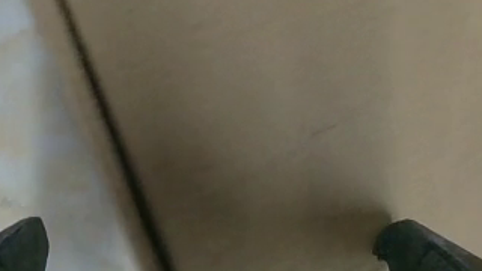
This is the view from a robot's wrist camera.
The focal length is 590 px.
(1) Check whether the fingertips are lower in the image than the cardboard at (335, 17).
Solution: Yes.
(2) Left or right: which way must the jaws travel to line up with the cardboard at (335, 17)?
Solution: Right.
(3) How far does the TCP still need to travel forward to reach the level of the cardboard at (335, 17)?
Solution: Approx. 34 mm.
